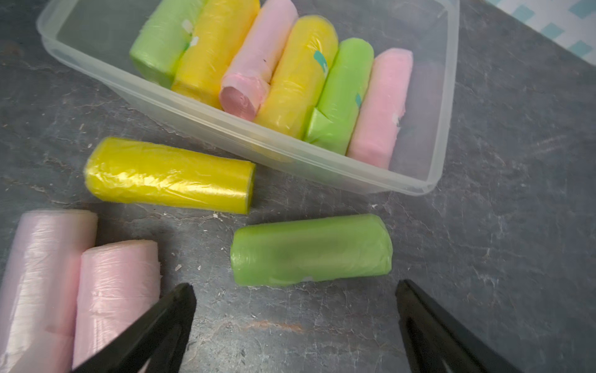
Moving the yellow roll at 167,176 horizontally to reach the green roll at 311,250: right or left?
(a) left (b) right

b

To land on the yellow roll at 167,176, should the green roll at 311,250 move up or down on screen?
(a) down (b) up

b

